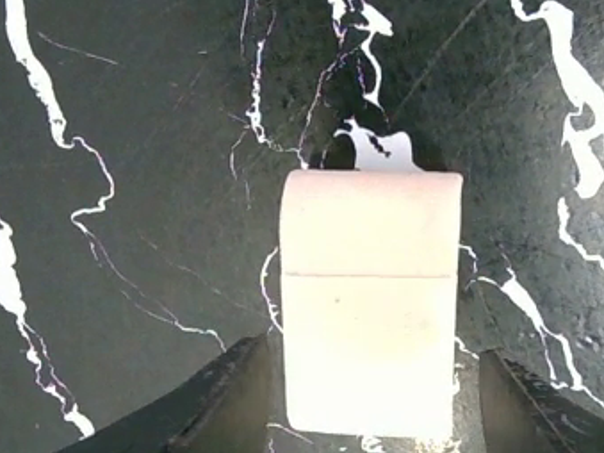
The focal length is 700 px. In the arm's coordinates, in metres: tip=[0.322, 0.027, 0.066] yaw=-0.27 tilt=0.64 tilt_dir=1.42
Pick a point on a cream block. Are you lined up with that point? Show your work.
Cream block: pixel (367, 300)
Where the gripper would land if lowered vertically: (385, 332)
Error right in the picture: about -0.004 m
Error up in the picture: about 0.008 m
Picture right, in the arm's axes = (cos(yaw), sin(yaw)) = (cos(-0.27), sin(-0.27)) = (0.964, -0.267)
Picture up, in the arm's axes = (-sin(yaw), cos(yaw)) = (0.267, 0.964)
Move = error right * picture right + error up * picture up = -0.004 * (0.964, -0.267) + 0.008 * (0.267, 0.964) = (-0.002, 0.009) m
New position = tip + move = (0.322, 0.027) + (-0.002, 0.009) = (0.320, 0.036) m
Distance to move = sqrt((-0.002)^2 + 0.009^2) = 0.009 m
Lined up (within 0.02 m)? 0.009 < 0.02, so yes
